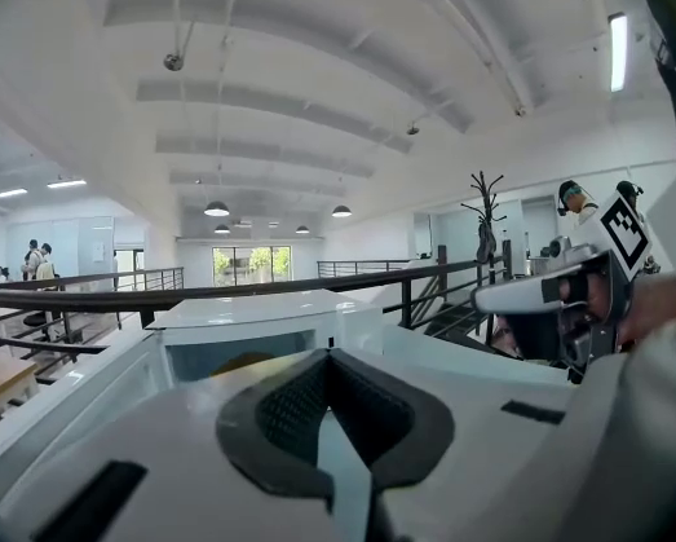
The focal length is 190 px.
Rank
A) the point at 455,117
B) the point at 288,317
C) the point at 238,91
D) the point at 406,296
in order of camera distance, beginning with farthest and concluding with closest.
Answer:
the point at 455,117
the point at 238,91
the point at 406,296
the point at 288,317

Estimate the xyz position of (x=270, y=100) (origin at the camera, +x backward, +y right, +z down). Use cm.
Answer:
(-240.5, -107.5, -280.8)

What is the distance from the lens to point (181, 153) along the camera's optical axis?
9.189 feet

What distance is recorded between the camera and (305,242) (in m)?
5.940

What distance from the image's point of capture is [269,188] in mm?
4763

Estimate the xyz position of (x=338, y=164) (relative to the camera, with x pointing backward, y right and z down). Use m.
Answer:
(-4.602, 0.028, -2.735)

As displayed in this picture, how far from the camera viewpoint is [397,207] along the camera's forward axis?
4.947m

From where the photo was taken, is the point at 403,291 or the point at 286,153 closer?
the point at 403,291

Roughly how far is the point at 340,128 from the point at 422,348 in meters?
3.899

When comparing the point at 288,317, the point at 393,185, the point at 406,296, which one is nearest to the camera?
the point at 288,317

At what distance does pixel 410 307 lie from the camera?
1.321 m

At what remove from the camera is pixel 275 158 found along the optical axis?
3.870 meters

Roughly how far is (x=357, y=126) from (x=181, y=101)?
3.188 meters

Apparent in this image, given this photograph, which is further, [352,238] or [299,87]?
[352,238]

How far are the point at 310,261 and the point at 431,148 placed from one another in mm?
4525

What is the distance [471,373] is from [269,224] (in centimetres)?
613.4

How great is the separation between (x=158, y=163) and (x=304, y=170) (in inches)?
138.95

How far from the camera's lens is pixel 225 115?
8.009 ft

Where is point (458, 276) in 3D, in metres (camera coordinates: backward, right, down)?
(-3.997, 2.656, 0.149)

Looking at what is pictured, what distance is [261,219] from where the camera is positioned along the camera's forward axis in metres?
5.683

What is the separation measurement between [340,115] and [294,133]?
3.329 ft

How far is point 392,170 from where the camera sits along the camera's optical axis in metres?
4.796

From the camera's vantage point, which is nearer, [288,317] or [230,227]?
[288,317]
